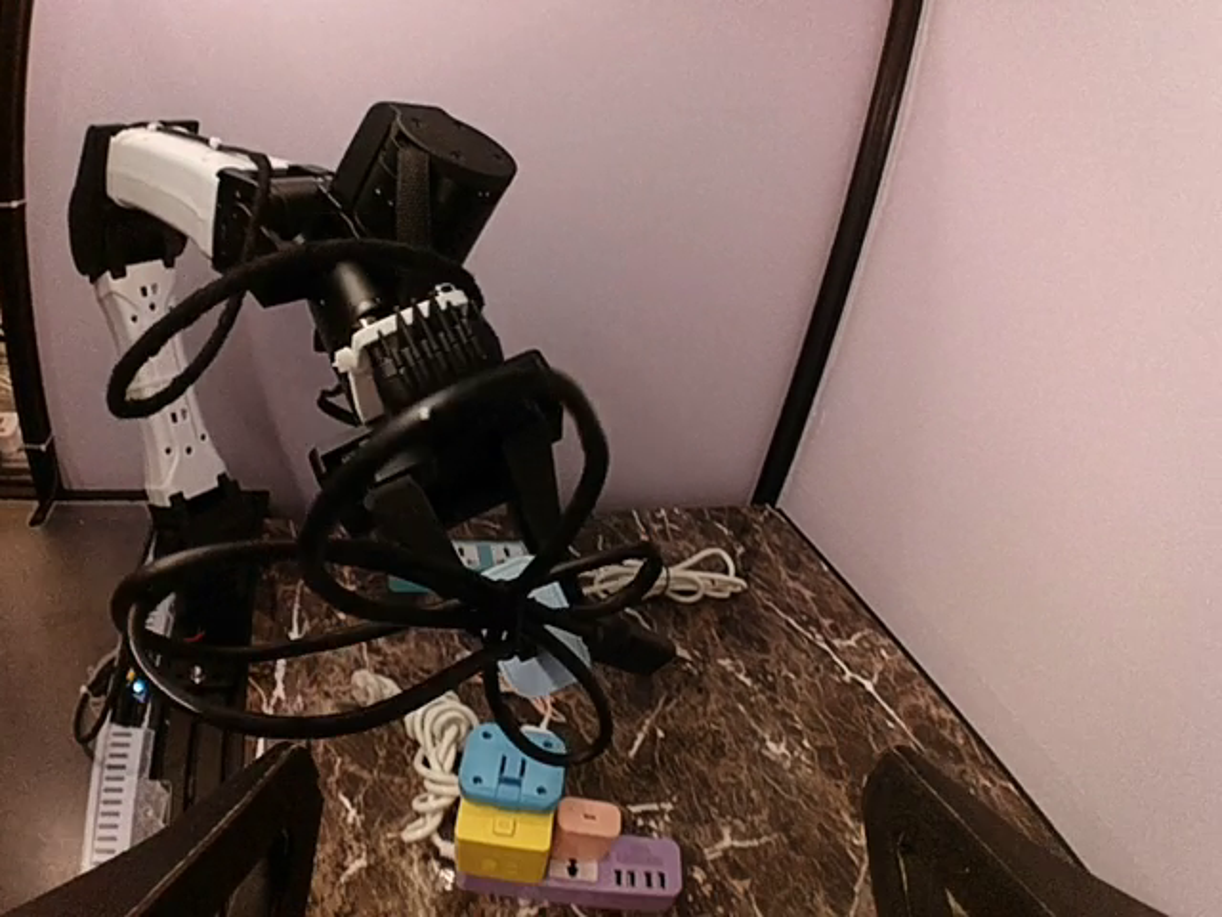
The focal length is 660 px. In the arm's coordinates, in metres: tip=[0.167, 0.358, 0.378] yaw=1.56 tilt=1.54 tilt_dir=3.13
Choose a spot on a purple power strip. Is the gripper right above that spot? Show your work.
Purple power strip: pixel (638, 877)
Spot straight below the gripper: below the picture
Error right in the picture ≈ 0.099 m
Error up in the picture ≈ 0.156 m
Picture right, in the arm's axes = (cos(yaw), sin(yaw)) = (cos(1.56), sin(1.56)) = (0.011, 1.000)
Picture up, in the arm's axes = (-sin(yaw), cos(yaw)) = (-1.000, 0.011)
Move = error right * picture right + error up * picture up = 0.099 * (0.011, 1.000) + 0.156 * (-1.000, 0.011) = (-0.155, 0.101) m
New position = tip + move = (0.167, 0.358) + (-0.155, 0.101) = (0.012, 0.459) m
Length of the move = sqrt((-0.155)^2 + 0.101^2) = 0.185 m
Lined up (within 0.02 m)? 0.185 >= 0.02, so no
